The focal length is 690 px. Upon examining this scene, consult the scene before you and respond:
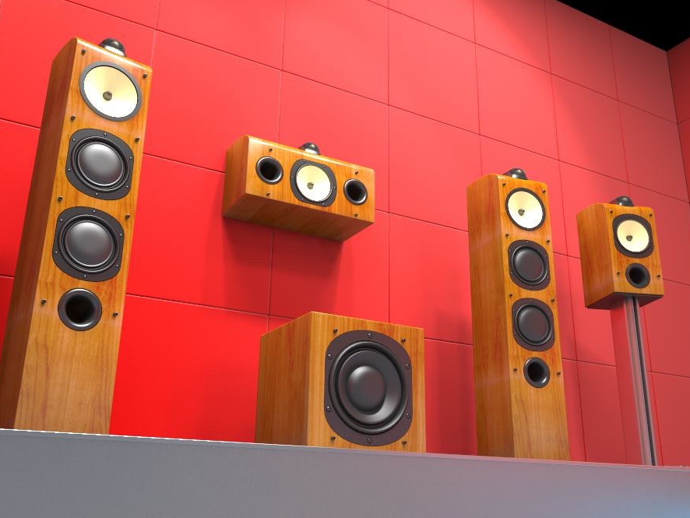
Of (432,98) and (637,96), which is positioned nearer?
(432,98)

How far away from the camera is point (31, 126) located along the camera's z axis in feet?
7.22

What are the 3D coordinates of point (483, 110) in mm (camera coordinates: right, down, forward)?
(650, -699, 3263)

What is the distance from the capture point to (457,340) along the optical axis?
9.20ft

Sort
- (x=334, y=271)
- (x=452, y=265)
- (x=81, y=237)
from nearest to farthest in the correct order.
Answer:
(x=81, y=237), (x=334, y=271), (x=452, y=265)

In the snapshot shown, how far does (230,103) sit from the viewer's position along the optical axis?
102 inches

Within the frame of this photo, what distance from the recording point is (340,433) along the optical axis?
5.73ft

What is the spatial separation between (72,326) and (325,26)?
1855 millimetres

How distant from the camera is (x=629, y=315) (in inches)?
103

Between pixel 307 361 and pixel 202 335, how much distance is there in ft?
2.07

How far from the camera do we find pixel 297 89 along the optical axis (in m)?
2.76

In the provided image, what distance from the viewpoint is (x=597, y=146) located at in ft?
11.9

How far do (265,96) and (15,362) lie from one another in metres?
1.49

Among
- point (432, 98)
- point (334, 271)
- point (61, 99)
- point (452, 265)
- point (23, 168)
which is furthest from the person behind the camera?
point (432, 98)

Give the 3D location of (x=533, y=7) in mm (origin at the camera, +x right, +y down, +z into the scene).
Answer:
(999, -1331, 3680)

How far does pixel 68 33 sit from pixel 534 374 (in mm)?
1949

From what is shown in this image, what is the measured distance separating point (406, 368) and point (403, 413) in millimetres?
123

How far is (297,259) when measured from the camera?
2.54 m

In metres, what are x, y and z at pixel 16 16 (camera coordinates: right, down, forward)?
(-1.08, -0.80, 2.28)

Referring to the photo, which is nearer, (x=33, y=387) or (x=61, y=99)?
(x=33, y=387)

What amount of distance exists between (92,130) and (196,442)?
2.71 feet

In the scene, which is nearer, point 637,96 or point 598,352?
point 598,352

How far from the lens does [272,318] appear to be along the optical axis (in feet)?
7.95
